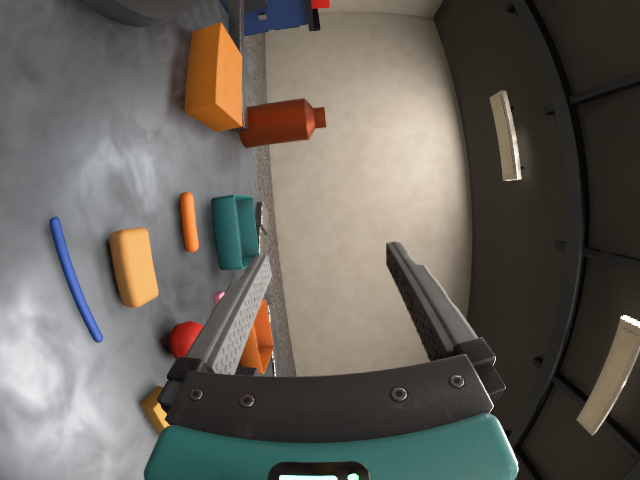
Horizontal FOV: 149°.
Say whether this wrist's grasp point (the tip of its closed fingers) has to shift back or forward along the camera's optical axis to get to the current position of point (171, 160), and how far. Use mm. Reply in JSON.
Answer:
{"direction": "forward", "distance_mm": 129}

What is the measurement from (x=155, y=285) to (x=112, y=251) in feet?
0.20

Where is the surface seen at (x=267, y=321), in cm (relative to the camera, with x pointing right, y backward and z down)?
(-12.9, -57.4, 20.0)

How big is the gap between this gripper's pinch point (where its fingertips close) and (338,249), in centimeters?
474.1

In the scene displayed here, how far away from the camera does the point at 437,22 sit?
3.90 m

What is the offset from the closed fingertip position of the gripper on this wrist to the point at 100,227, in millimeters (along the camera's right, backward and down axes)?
(-215, -2, -25)

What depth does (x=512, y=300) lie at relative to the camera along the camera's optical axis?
3.34 meters

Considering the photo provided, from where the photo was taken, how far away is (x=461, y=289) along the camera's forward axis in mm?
4926

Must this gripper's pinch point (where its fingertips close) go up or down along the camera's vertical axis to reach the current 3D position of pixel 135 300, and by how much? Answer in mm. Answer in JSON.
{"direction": "down", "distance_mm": 45}

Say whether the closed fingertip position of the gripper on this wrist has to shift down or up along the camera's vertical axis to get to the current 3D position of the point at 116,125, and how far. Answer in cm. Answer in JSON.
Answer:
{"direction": "up", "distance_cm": 13.7}

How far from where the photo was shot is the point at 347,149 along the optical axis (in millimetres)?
4617

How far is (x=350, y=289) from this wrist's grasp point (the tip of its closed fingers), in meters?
4.97

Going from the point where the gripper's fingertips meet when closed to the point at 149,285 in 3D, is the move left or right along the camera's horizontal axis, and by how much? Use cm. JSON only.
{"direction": "left", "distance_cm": 18.0}

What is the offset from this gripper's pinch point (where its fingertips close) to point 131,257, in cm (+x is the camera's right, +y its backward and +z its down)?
(-18.4, -1.9, 0.3)

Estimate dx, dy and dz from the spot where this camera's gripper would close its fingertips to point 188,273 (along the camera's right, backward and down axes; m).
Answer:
(-0.203, -0.165, 0.037)

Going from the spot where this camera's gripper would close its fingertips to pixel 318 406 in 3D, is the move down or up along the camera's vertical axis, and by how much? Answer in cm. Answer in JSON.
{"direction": "down", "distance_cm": 2.5}

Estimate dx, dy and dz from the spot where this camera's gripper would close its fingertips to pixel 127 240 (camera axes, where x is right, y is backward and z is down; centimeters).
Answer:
(-18.6, -1.5, -1.3)

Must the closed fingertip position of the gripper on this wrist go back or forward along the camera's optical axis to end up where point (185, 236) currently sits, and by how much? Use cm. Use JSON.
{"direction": "forward", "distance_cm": 15.1}

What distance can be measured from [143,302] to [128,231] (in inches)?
2.81

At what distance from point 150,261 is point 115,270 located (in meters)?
0.04
